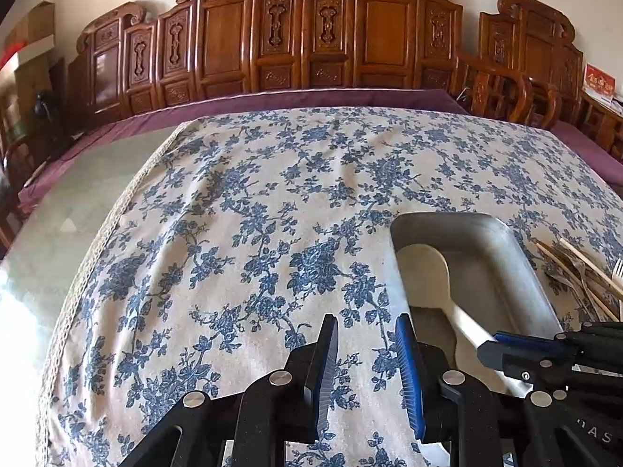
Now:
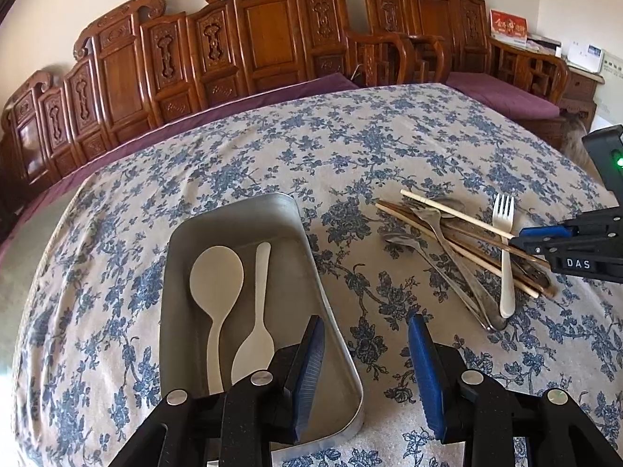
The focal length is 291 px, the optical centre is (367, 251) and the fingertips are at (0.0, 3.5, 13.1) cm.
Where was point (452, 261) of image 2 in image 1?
[591, 306]
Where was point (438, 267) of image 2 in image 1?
[583, 308]
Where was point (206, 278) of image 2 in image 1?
[420, 275]
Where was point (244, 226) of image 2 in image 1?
[445, 235]
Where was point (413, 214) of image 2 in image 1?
[567, 260]
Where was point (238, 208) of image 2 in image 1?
[450, 219]
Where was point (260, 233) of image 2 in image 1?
[452, 244]
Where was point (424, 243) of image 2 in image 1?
[574, 286]
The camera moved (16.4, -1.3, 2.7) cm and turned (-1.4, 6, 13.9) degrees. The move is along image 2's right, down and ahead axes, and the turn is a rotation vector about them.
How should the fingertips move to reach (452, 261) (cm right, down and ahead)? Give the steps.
Same point in image 1: (591, 306)
Lens distortion: too large to triangulate
Estimated depth: about 26.6 cm
Right of the camera: about 8.0 cm
Down from the camera: about 1.0 cm
Offset = (right, down, depth) - fingertips = (8.0, 1.0, 26.6) - (0.0, 3.5, 13.1) = (8.0, -2.5, 13.5) cm
Between the fingers? no
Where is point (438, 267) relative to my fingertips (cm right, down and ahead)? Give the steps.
Same point in image 1: (583, 308)
Lens distortion: too large to triangulate
Estimated depth: about 26.2 cm
Right of the camera: about 6.5 cm
Down from the camera: about 1.6 cm
Offset = (right, down, depth) - fingertips = (6.5, 1.6, 26.2) - (0.0, 3.5, 13.1) = (6.5, -1.9, 13.1) cm
Between the fingers? no
